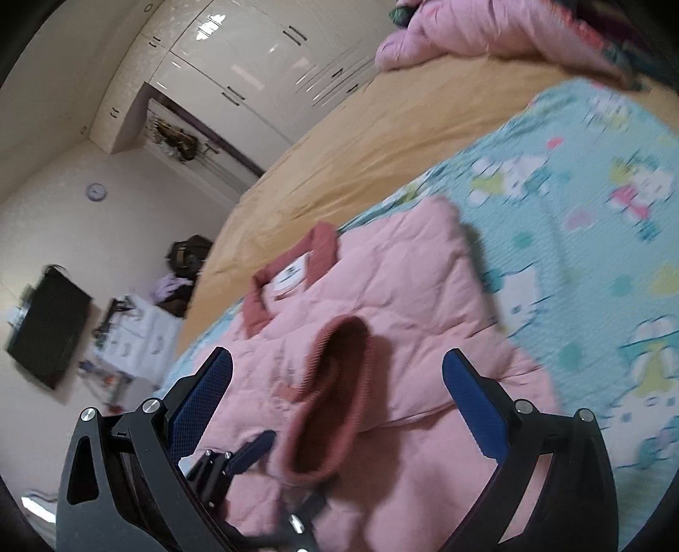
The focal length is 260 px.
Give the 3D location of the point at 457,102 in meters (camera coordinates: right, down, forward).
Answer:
(0.258, -0.383, 0.426)

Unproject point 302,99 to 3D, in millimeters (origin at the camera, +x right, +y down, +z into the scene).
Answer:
(-317, -1601, 1918)

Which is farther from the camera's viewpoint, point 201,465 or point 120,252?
point 120,252

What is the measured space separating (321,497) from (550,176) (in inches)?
16.17

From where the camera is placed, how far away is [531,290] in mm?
181

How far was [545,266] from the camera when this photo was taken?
178 millimetres

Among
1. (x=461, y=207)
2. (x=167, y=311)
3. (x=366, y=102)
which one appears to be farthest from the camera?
(x=167, y=311)

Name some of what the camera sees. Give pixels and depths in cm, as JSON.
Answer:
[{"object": "jacket", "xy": [403, 271], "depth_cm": 22.5}, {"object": "cuff", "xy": [335, 395], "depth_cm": 19.3}]

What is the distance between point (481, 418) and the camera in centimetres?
7.3

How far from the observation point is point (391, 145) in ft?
1.66

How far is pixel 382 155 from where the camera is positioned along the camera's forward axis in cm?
51.1

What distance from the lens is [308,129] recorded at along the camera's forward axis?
2.13 metres

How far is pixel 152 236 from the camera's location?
6.787 feet

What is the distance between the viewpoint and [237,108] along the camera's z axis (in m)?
1.89

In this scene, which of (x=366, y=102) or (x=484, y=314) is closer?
(x=484, y=314)

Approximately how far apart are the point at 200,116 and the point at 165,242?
1.28m

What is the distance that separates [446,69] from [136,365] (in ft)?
6.84

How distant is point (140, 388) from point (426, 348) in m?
1.60
